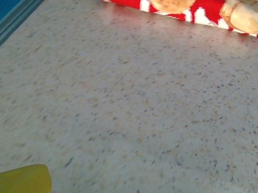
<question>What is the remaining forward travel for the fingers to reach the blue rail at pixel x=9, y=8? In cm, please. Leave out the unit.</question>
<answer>22.1</answer>
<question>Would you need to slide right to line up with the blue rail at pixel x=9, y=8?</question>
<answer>No.</answer>
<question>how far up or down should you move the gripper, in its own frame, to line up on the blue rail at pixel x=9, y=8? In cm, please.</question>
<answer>up: 5.6</answer>
